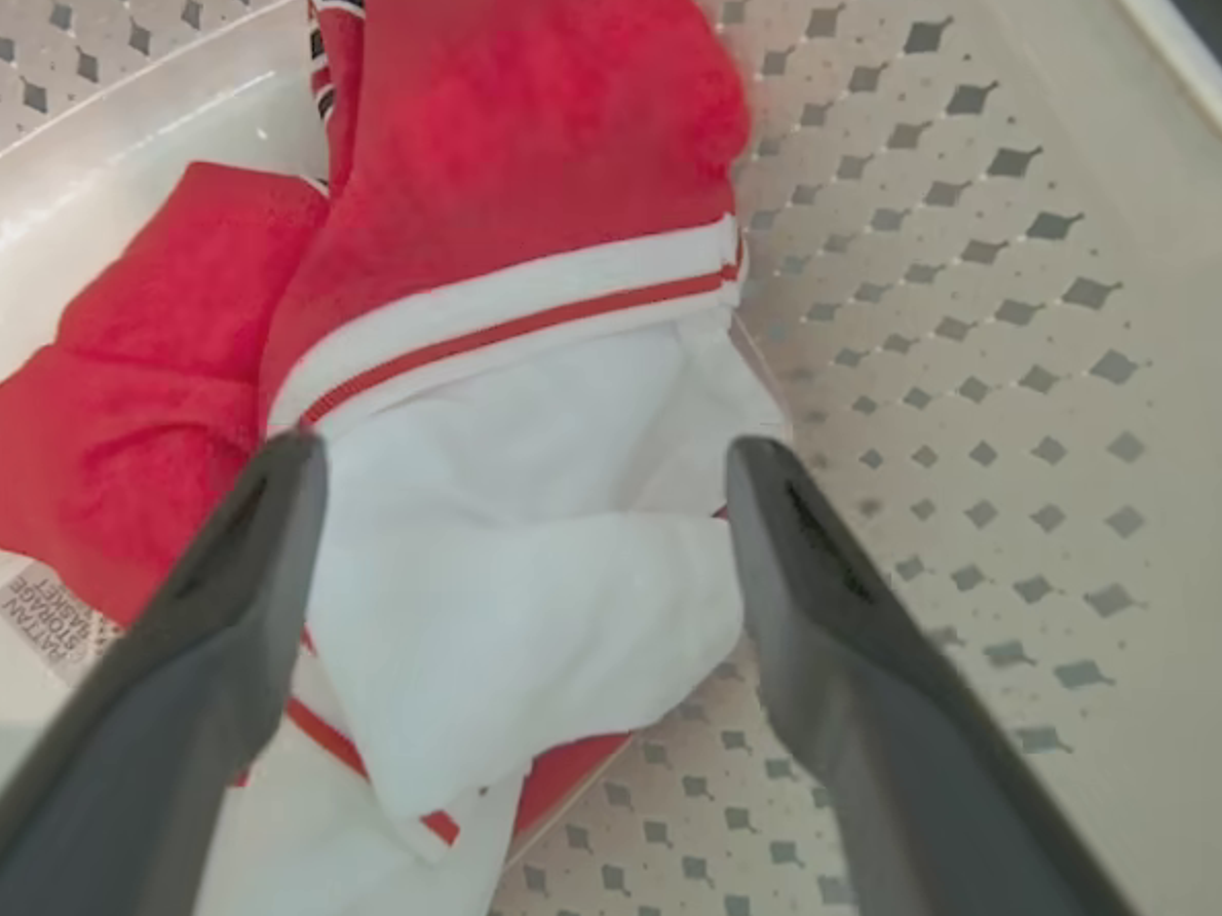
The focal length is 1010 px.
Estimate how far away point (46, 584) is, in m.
0.224
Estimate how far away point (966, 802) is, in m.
0.066
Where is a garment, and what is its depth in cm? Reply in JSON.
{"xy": [456, 304], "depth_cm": 17.7}
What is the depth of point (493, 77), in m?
0.191
